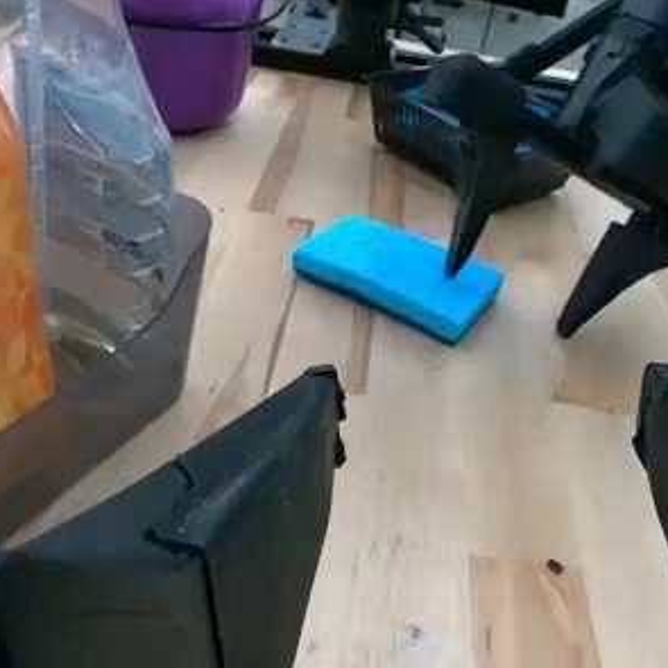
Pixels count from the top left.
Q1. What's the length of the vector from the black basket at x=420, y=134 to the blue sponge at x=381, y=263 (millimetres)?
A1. 168

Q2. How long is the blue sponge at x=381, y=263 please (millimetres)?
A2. 107

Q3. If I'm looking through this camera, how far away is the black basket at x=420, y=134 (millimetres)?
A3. 538

